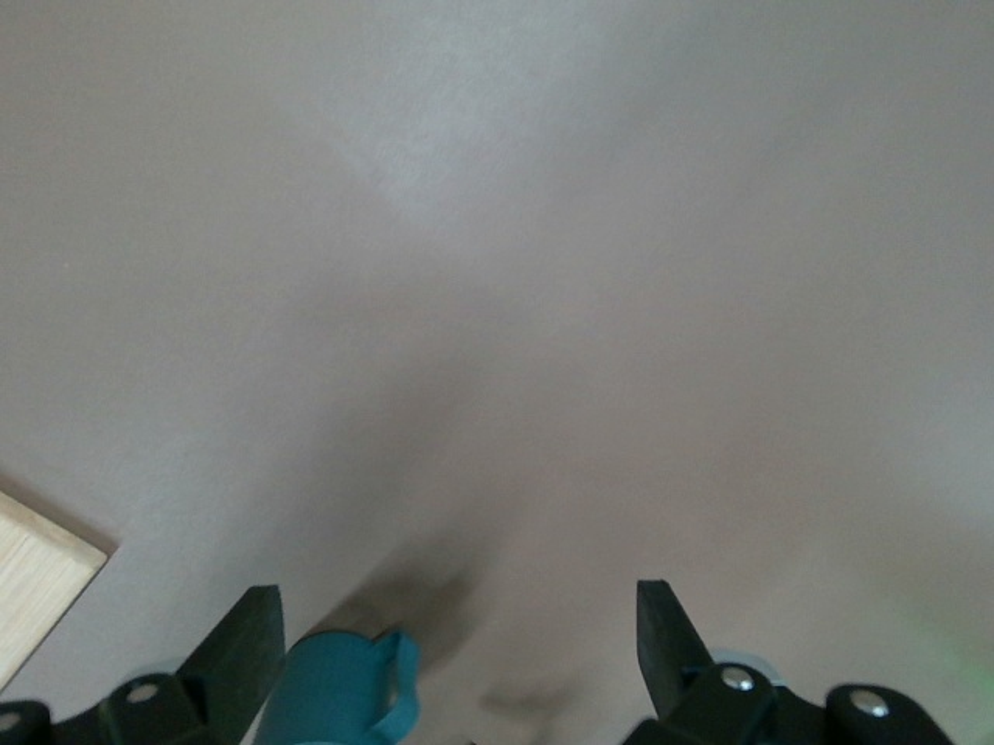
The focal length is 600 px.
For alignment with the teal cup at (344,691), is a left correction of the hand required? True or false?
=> true
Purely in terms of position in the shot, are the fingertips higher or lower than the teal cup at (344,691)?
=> higher
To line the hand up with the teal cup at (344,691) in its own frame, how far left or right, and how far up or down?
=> 7.7 centimeters to the left / 14.0 centimeters down
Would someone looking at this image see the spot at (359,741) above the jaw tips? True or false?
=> false
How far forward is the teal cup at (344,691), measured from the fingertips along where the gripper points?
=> around 16.2 centimeters
